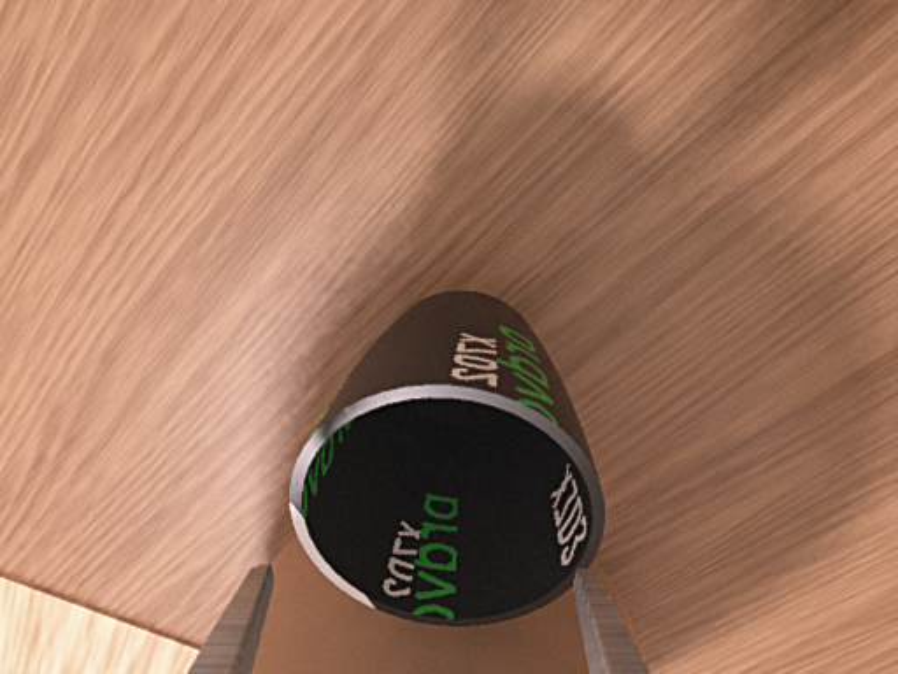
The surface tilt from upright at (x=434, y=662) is 6 degrees.
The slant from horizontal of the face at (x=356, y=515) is 86 degrees.
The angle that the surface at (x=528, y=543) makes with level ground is 86 degrees.
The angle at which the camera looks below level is 64 degrees.
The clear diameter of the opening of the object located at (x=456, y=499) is 3 inches.
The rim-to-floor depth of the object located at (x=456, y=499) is 3 inches.
